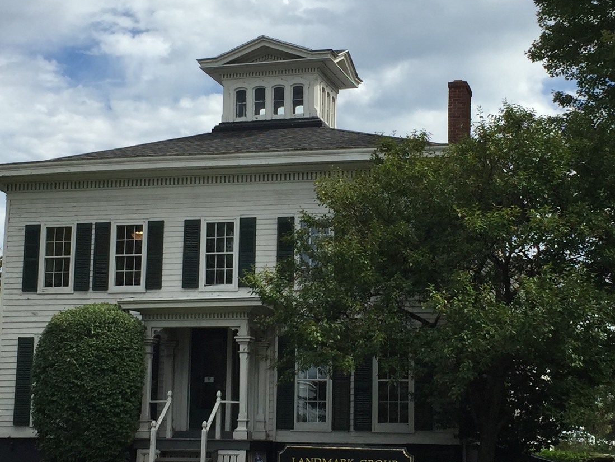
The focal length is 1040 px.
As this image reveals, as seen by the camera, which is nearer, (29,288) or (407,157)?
(407,157)

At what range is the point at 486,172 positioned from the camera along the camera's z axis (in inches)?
756

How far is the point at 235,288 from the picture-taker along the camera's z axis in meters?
23.2

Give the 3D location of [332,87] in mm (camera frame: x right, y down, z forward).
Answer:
(728, -4155, 29929)

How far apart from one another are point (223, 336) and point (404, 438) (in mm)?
4767

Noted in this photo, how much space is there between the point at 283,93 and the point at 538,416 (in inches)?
465

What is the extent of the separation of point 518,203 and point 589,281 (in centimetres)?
214

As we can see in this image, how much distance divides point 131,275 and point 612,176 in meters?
11.1

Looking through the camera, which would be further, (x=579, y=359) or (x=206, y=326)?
(x=206, y=326)

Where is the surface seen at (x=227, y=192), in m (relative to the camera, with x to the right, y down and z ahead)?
(-1.83, -0.87, 23.75)

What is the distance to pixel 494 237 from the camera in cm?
1804

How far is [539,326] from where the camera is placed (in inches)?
648

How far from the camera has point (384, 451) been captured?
14588 mm

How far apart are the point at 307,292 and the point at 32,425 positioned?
296 inches

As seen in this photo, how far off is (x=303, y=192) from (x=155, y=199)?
356 centimetres

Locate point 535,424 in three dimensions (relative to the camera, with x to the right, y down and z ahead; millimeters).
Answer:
(4786, 4059, 21666)

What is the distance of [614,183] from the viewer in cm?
1905

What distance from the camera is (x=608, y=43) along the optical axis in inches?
852

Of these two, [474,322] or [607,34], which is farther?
[607,34]

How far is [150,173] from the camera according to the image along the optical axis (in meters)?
24.0

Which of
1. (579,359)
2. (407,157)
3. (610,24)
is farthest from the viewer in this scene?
(610,24)

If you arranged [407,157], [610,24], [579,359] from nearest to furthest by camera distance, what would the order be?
1. [579,359]
2. [407,157]
3. [610,24]

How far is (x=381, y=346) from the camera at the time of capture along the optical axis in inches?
739
